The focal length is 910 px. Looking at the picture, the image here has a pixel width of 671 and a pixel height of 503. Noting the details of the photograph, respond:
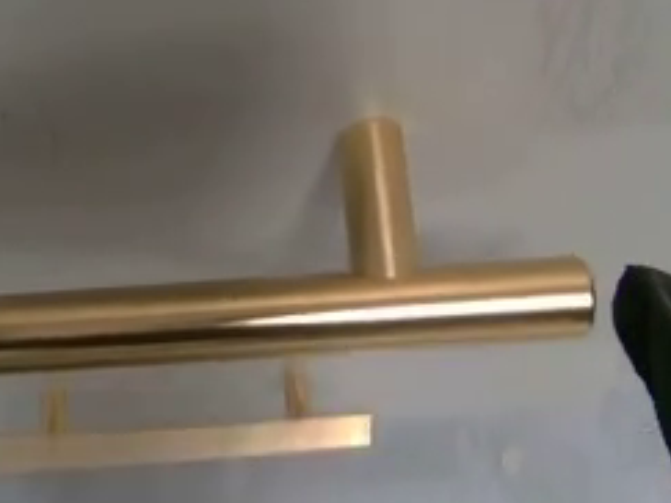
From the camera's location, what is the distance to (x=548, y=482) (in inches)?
20.44

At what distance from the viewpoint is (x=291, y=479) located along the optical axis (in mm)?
508

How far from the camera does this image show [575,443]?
52.7 cm

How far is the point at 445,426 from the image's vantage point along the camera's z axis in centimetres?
52.6

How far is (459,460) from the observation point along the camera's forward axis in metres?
0.519

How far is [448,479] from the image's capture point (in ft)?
1.690

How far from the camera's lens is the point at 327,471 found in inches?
20.12
